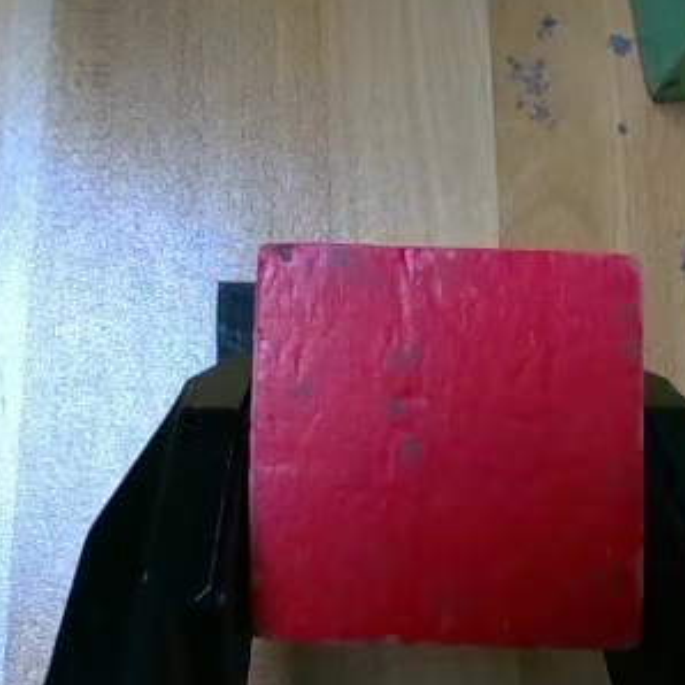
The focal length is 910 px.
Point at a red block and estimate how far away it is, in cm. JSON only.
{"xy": [449, 483], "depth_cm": 9.6}
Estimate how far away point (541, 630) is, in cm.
9.7
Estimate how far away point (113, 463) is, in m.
0.15
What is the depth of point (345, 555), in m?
0.10
